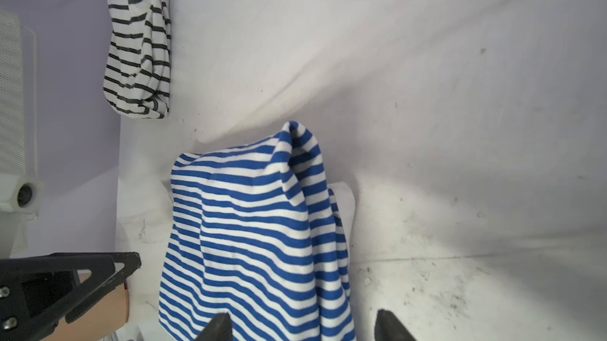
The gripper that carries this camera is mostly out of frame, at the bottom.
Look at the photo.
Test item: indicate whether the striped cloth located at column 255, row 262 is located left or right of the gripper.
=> I'm going with left.
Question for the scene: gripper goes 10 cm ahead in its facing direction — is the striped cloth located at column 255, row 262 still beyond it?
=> no
